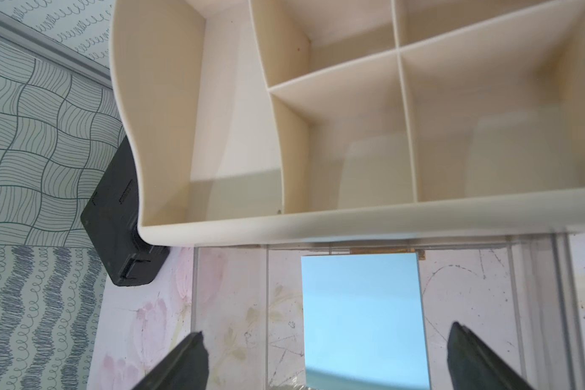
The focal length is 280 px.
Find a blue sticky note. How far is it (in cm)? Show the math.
Position in the image: (364, 323)
Edge pixels: (304, 334), (424, 329)
Apparent size = √((424 - 304)² + (334 - 329)²) = 120 px
Real size ≈ 7.5 cm
Depth = focal length × real size / apparent size = 280 × 7.5 / 120 = 17.5 cm
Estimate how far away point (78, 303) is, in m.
0.555
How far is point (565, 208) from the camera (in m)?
0.078
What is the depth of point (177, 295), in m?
0.472
